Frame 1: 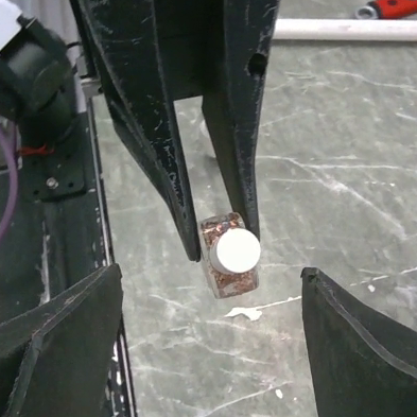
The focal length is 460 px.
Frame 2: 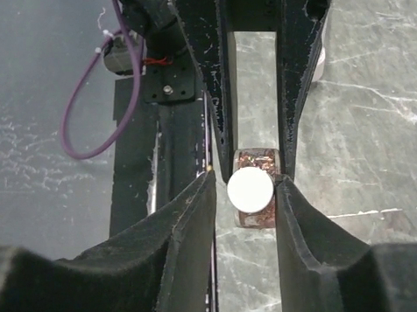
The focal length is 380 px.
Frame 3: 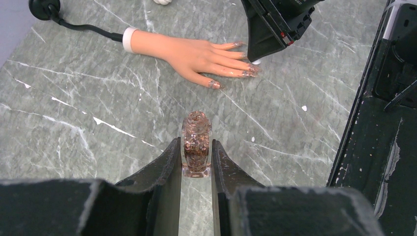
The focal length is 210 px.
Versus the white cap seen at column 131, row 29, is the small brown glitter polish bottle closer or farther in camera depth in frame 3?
closer

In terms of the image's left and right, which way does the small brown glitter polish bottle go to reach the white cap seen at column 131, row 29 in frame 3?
left

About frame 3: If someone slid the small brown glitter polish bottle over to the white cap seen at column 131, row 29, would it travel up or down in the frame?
up

